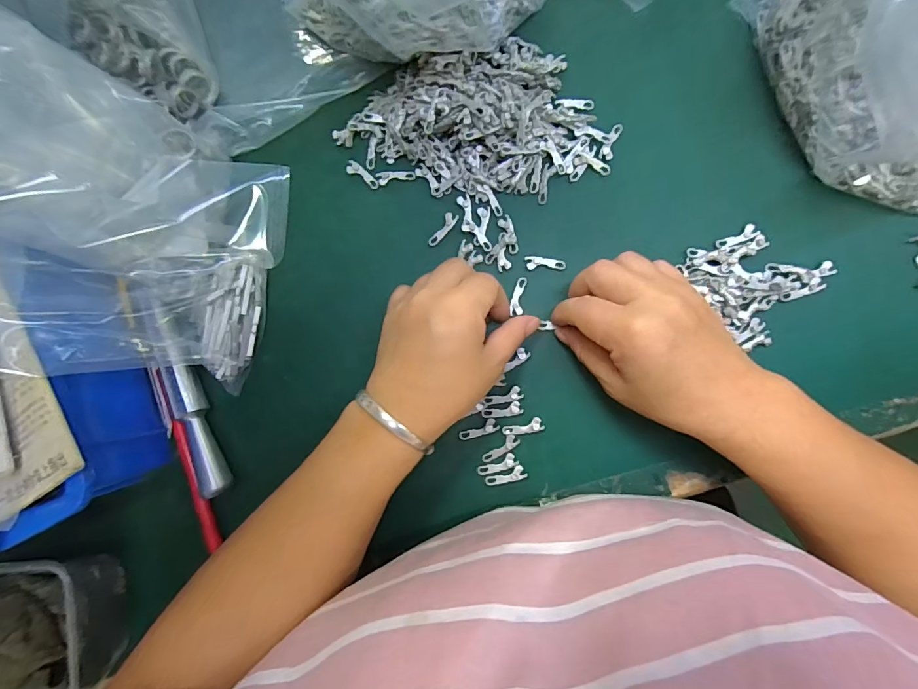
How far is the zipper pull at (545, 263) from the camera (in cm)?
30.5
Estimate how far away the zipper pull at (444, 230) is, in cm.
31.3
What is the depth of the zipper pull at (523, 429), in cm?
29.9
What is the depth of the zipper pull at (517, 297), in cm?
30.5
